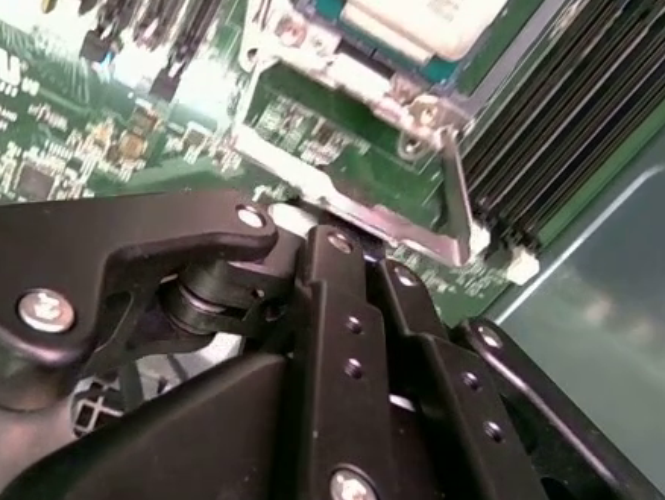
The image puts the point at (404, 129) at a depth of 7 in.
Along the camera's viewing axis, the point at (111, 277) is 3 in out.
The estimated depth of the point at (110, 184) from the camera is 8 in.
